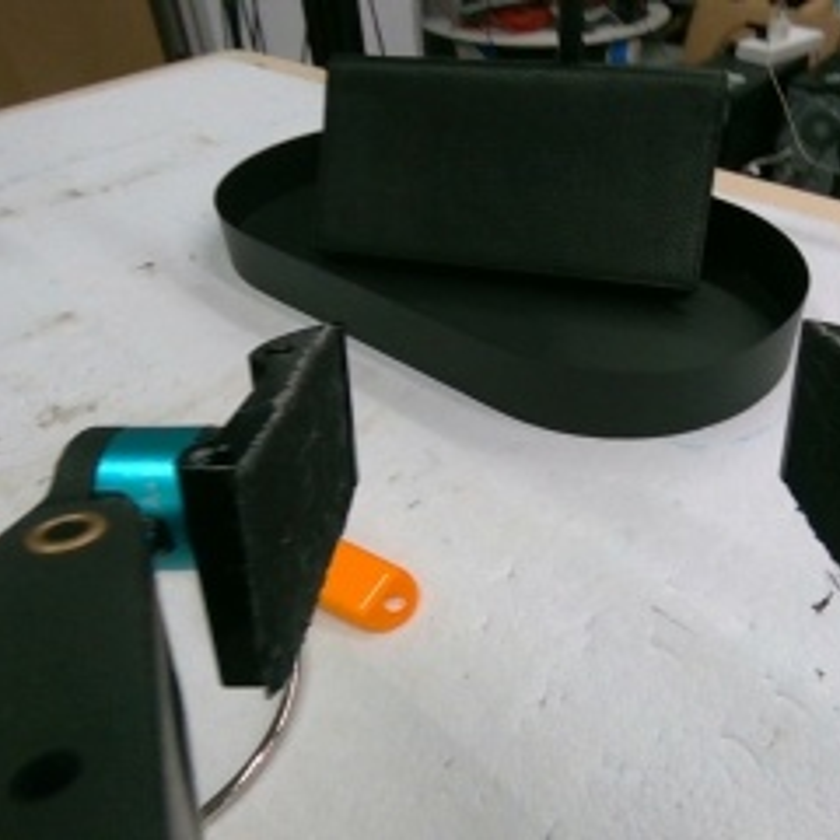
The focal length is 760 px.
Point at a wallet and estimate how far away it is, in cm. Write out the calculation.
Position in the image: (519, 166)
Opposite edges: (325, 146), (712, 181)
Apparent span = sqrt((712 - 325)^2 + (181 - 146)^2) = 389 px
Actual span ≈ 18.1 cm
Distance = focal length * actual span / apparent span = 760 * 18.1 / 389 = 35.4 cm
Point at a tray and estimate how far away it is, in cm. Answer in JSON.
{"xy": [607, 351], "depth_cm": 31.3}
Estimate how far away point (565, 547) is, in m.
0.234
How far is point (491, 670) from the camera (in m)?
0.202
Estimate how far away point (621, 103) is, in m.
0.328
